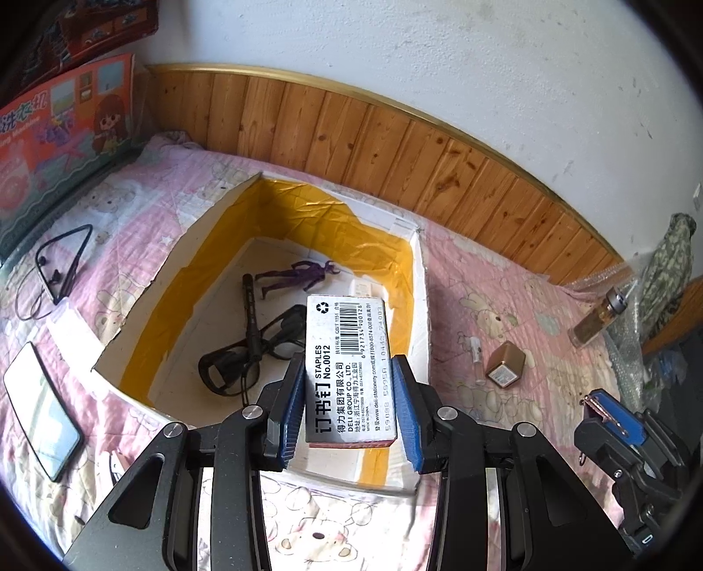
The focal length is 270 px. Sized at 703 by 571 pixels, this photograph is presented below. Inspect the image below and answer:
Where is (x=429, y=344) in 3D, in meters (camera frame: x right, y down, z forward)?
(0.064, 0.042, 0.205)

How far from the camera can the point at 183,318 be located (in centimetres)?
24.5

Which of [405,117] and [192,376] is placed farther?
[405,117]

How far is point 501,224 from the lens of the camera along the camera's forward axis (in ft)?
1.940

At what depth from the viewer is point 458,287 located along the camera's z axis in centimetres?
47.5

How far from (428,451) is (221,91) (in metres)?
0.700

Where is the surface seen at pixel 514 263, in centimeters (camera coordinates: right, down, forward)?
(45.5, -7.5, 63.8)

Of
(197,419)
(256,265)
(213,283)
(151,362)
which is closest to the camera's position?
(151,362)

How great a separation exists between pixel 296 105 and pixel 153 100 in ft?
1.367

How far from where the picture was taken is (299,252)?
0.396m

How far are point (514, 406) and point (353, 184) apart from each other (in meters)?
0.554

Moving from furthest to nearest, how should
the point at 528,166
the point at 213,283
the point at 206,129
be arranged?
1. the point at 206,129
2. the point at 528,166
3. the point at 213,283

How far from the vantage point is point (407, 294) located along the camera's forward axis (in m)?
0.297

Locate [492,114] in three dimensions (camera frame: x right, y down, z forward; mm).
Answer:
(303, -369, 418)

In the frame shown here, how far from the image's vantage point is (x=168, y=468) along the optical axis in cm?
4.8

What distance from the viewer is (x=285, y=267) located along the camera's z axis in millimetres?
376

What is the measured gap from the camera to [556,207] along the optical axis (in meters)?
0.516

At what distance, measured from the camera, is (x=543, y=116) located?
381mm

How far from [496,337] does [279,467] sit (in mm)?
461

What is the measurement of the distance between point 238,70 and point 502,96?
563mm

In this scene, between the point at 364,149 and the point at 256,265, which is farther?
the point at 364,149

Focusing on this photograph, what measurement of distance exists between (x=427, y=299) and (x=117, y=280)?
38.9 centimetres

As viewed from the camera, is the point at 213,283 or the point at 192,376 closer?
the point at 192,376
